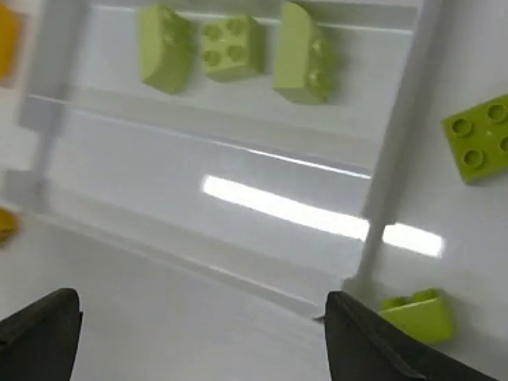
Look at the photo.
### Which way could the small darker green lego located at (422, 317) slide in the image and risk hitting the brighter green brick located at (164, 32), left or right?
Left.

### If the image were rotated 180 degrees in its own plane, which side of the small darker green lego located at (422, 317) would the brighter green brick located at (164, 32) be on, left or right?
Right.

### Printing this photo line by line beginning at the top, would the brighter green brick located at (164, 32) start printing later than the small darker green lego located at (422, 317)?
No.

